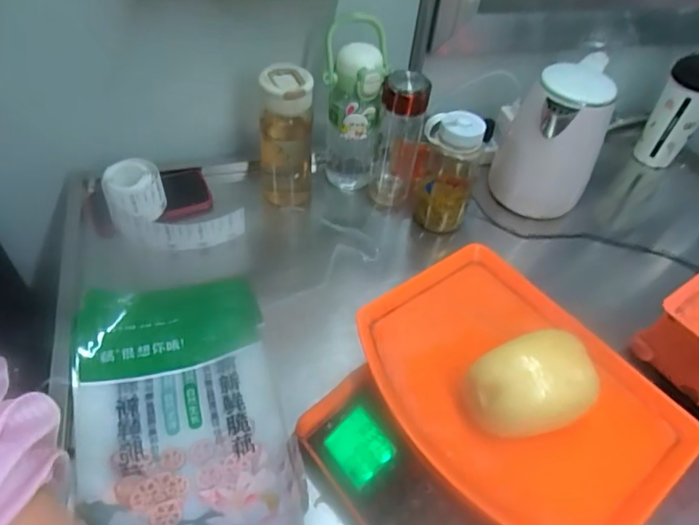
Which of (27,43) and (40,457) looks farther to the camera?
(27,43)

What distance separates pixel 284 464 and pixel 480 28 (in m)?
0.701

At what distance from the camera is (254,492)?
1.640 feet

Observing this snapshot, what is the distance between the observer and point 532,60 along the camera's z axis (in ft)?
2.888

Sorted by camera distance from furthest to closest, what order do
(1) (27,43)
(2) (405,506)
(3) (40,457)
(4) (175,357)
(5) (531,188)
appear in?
(5) (531,188) > (1) (27,43) > (4) (175,357) > (2) (405,506) > (3) (40,457)

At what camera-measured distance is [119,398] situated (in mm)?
549

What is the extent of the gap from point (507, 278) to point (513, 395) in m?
0.182

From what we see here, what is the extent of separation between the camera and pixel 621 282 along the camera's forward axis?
54.50 inches

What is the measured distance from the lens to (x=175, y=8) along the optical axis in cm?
61.3

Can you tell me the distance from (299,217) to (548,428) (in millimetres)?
484

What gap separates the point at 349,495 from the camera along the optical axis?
49.4 centimetres

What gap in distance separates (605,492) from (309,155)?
1.951 feet

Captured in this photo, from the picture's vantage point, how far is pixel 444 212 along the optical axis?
29.83 inches

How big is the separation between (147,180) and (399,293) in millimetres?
393

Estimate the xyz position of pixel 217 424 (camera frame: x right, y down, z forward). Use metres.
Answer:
(-0.142, 0.173, 0.545)

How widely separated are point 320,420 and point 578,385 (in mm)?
246

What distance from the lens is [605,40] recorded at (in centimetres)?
86.5

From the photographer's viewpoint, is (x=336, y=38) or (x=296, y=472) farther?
(x=336, y=38)

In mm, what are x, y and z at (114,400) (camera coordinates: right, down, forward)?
(-253, 149, 548)

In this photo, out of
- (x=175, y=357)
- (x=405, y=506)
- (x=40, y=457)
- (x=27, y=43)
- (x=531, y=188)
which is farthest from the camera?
(x=531, y=188)

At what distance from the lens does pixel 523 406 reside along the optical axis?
41.2 cm

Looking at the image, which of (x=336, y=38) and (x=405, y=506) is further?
(x=336, y=38)

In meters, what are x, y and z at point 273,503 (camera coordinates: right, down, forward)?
(-0.073, 0.232, 0.491)
